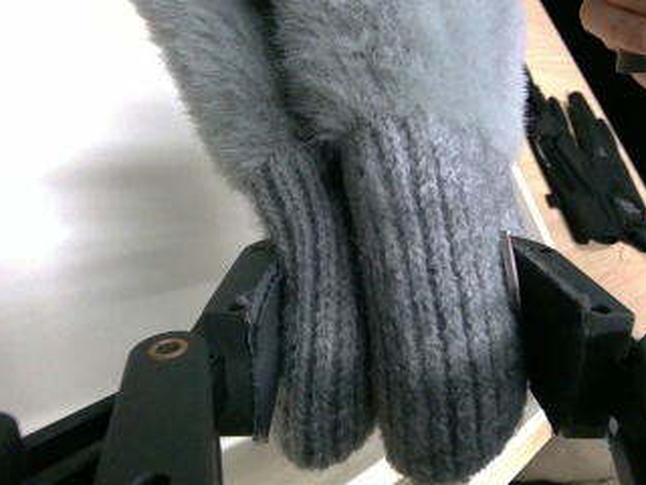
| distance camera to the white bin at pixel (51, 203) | 17.5 centimeters. |
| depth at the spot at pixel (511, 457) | 24.9 centimeters. |
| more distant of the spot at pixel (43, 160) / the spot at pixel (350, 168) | The spot at pixel (43, 160). |
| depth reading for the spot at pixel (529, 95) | 44.4 centimeters. |
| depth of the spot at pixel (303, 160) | 8.2 centimeters. |
